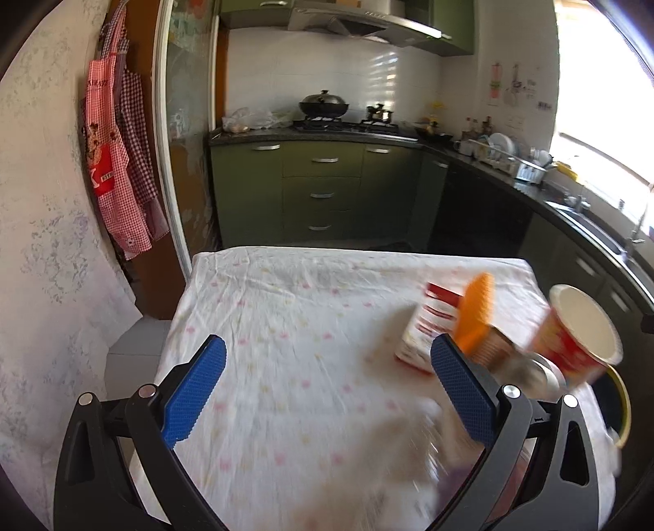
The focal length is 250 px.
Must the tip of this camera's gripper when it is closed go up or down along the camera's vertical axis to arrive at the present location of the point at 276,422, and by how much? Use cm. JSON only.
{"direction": "down", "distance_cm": 11.0}

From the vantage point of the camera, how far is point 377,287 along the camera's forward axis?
361 millimetres

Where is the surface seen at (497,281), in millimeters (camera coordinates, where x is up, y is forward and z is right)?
(-23, 386, 317)

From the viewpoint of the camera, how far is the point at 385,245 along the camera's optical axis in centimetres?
175.2

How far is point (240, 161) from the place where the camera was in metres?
1.242

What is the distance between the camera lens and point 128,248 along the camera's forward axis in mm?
729

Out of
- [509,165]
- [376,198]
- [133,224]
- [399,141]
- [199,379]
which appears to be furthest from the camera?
[376,198]

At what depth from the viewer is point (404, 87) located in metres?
1.538

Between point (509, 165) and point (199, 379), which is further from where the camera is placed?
point (509, 165)

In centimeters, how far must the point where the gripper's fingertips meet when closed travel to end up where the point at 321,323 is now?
17.9

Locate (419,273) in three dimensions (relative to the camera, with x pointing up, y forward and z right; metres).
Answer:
(-0.006, 0.375, 0.147)

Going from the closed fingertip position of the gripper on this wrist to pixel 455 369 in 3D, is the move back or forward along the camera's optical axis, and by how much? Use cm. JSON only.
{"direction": "back", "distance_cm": 4.7}

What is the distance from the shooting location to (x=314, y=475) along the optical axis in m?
0.163

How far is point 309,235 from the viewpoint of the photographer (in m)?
1.597

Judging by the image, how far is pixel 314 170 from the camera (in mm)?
1359

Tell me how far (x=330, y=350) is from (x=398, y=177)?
143.7 cm

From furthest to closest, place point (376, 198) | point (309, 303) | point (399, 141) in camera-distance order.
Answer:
1. point (376, 198)
2. point (399, 141)
3. point (309, 303)

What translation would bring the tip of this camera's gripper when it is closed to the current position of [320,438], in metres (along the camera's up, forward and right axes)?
(-0.120, 0.063, -0.004)

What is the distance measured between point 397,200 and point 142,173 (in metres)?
1.429

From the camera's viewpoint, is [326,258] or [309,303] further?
[326,258]

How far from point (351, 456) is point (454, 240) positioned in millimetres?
1296

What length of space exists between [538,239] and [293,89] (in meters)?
1.718

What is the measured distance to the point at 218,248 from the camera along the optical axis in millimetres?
1468

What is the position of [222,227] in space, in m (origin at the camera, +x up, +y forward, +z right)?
(0.259, 1.447, -0.633)

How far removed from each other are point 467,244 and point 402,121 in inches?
46.83

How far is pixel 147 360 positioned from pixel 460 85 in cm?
266.2

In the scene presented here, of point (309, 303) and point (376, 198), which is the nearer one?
point (309, 303)
